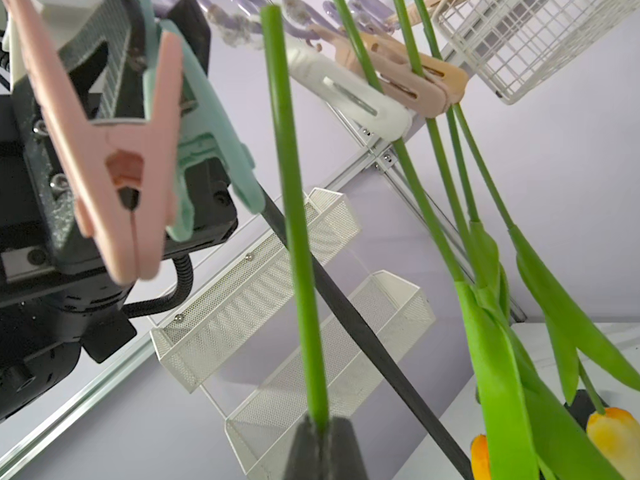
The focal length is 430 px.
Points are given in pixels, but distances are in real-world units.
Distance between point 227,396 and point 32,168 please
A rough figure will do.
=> ~60 centimeters
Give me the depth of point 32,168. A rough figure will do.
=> ~15 centimeters
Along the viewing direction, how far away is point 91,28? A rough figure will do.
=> ~12 centimeters
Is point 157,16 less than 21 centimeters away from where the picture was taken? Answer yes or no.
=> Yes
